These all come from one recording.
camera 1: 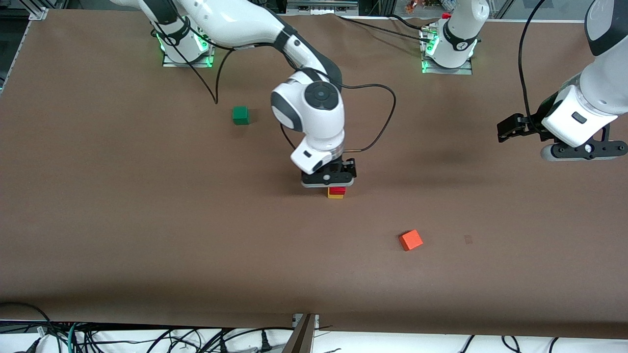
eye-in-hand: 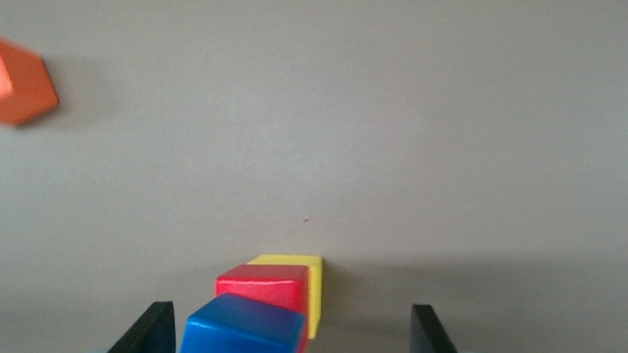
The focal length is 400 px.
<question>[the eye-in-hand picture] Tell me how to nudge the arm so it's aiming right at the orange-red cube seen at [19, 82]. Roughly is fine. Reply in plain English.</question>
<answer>23 centimeters to the left and 11 centimeters up to line up with the orange-red cube seen at [19, 82].</answer>
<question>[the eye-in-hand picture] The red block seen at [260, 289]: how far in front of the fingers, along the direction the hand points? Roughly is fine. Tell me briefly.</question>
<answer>Estimated 6 centimeters.</answer>
